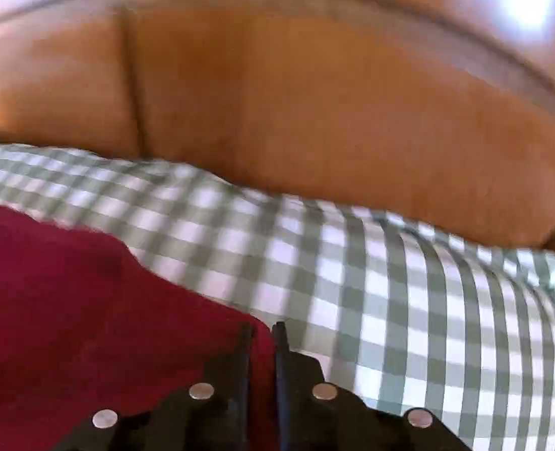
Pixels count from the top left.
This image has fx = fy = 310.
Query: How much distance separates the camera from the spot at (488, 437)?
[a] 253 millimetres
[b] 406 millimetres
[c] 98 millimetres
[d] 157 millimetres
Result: d
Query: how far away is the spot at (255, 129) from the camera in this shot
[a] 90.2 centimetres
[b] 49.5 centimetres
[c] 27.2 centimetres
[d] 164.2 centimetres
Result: c
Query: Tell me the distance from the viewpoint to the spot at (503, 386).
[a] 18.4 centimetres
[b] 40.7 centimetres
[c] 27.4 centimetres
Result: a
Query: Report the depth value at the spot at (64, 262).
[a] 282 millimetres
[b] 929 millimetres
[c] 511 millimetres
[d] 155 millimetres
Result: d
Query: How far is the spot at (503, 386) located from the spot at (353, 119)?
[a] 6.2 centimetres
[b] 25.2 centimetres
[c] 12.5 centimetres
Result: b
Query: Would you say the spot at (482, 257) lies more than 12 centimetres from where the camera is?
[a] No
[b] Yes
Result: b
